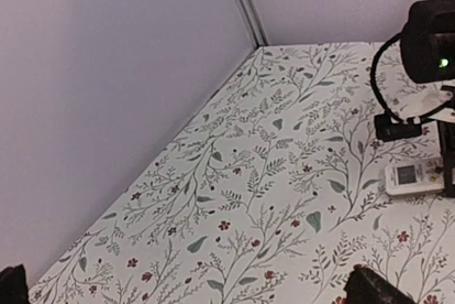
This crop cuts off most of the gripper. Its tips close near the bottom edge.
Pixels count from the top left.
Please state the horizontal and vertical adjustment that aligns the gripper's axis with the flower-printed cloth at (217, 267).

Right by 3.8 cm; down by 28.7 cm

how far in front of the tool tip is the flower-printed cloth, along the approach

Approximately 24.6 cm

